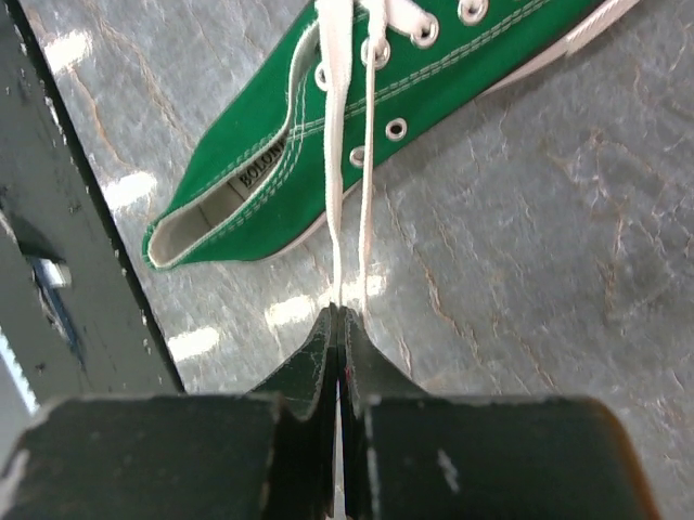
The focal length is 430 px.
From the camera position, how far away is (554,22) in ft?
0.478

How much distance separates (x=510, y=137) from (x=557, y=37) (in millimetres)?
45

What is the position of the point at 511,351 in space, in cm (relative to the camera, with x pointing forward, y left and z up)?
(20.9, -8.2, -4.5)

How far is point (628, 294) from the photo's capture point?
0.190m

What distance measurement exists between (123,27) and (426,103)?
7.03 inches

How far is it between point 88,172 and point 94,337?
0.345 feet

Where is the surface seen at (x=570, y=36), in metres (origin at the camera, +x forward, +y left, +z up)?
(0.155, -0.084, 0.083)

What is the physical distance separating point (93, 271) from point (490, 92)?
24.8cm

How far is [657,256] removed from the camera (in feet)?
0.604

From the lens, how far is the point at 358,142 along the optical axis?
152 millimetres

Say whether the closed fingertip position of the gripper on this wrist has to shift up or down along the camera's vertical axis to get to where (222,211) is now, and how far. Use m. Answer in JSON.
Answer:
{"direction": "up", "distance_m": 0.040}

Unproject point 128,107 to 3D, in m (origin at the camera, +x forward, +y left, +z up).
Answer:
(0.234, 0.121, 0.086)

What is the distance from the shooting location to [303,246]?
0.225 metres

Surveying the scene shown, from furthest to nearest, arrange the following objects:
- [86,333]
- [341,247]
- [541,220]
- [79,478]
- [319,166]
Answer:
[86,333] → [341,247] → [541,220] → [319,166] → [79,478]

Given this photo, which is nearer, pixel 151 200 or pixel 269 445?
pixel 269 445

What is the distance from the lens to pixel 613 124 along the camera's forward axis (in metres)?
0.178

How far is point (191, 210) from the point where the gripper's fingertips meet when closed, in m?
0.069

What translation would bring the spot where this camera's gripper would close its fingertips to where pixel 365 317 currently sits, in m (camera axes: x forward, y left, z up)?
(0.067, -0.012, -0.008)

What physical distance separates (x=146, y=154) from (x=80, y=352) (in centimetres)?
14.1

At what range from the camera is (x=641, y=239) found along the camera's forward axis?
184 mm

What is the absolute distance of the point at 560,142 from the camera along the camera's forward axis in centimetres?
18.5

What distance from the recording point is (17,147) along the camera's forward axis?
0.256m

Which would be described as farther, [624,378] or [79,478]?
[624,378]

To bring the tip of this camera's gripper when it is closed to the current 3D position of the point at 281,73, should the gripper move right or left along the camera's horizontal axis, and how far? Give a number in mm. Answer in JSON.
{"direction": "left", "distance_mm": 21}

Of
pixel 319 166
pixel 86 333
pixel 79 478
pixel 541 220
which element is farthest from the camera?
pixel 86 333

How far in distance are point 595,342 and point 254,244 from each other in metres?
0.164

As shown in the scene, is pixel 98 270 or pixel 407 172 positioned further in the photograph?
pixel 98 270
